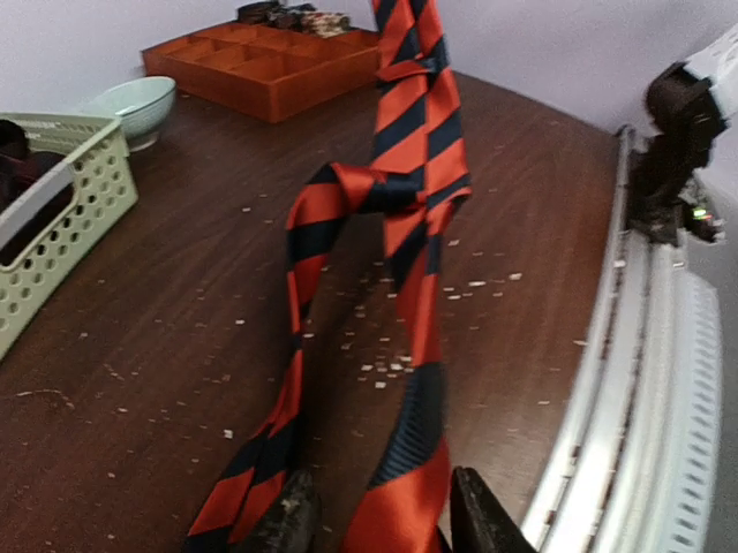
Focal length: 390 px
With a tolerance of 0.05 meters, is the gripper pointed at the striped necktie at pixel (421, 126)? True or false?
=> false
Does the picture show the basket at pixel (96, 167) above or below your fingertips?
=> above
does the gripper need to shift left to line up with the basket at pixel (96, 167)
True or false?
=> true
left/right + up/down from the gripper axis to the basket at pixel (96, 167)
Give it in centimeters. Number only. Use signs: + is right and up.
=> -22.3, 7.2
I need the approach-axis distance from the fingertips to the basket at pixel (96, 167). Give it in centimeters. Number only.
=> 18.6
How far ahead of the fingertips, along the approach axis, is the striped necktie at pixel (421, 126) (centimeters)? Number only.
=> 16.9
